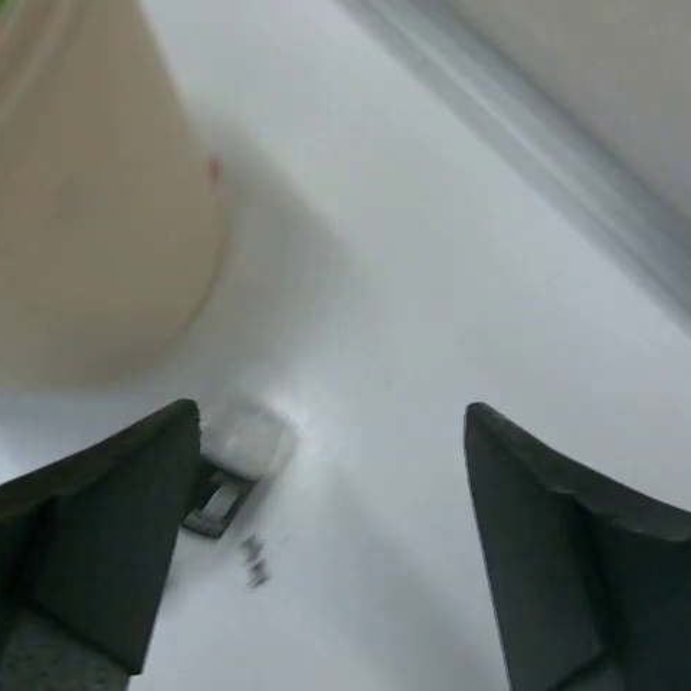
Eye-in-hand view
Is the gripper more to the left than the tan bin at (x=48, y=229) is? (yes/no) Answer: No.
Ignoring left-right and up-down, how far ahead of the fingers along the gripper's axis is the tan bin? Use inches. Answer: 3.1 inches.
